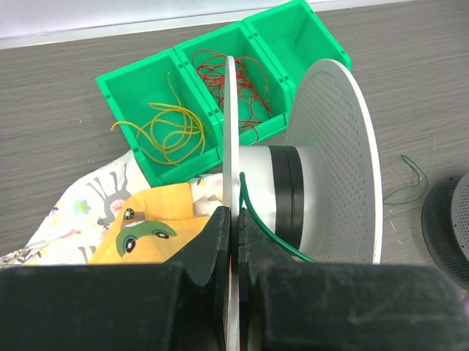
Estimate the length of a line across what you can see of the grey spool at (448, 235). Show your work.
Physical size: about 16.7 cm
Endpoints: (437, 183), (459, 285)
Apparent size = sqrt((459 - 437)^2 + (285 - 183)^2) = 104 px
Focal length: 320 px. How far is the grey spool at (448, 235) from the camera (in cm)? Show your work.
Distance from the camera = focal length * physical size / apparent size = 320 * 16.7 / 104 = 51.4 cm
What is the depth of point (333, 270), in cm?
3.4
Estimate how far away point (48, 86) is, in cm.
51.0
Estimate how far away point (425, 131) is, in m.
0.573
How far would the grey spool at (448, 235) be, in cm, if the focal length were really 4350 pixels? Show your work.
Distance from the camera = focal length * physical size / apparent size = 4350 * 16.7 / 104 = 698.5 cm
